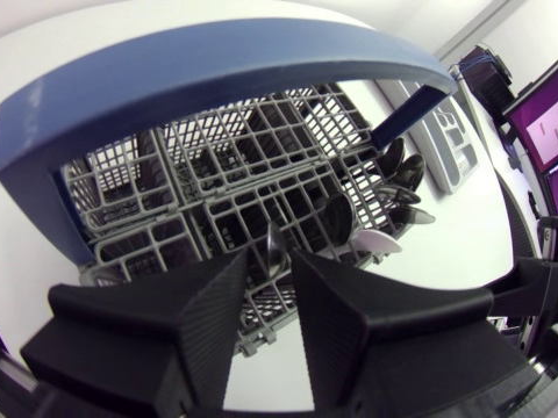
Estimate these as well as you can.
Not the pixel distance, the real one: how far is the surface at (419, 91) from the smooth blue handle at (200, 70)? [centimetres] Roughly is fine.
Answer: 16 centimetres
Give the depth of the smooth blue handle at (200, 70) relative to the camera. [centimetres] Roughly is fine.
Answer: 4 centimetres
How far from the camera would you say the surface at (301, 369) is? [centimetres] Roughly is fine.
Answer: 23 centimetres
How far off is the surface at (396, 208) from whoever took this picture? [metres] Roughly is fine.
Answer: 0.17 metres
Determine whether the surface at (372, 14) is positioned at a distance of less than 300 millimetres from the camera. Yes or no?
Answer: no
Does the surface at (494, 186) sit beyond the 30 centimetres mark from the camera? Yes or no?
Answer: yes
